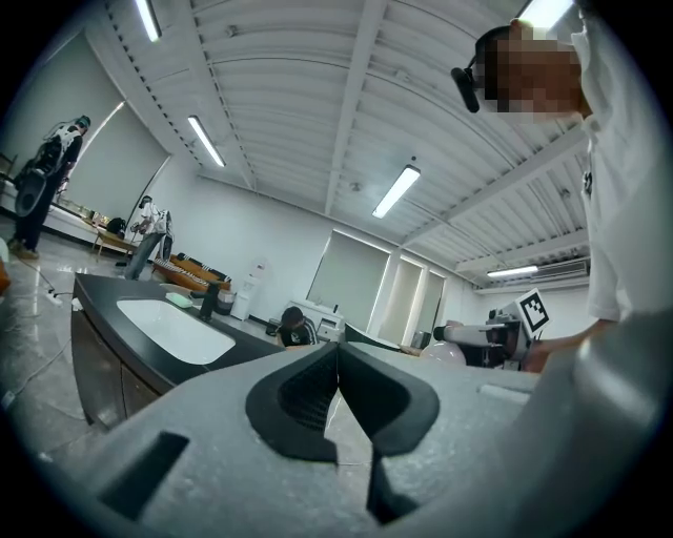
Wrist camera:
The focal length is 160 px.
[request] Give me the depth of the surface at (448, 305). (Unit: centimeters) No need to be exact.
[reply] About 391 cm.
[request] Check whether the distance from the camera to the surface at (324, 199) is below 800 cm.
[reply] Yes.
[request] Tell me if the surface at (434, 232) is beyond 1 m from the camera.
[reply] Yes.
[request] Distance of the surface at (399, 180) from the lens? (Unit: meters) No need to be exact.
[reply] About 1.72 m.
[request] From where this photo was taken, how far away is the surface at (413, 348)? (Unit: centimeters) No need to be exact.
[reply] About 364 cm.
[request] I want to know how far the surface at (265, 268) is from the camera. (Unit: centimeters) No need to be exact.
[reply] About 325 cm.
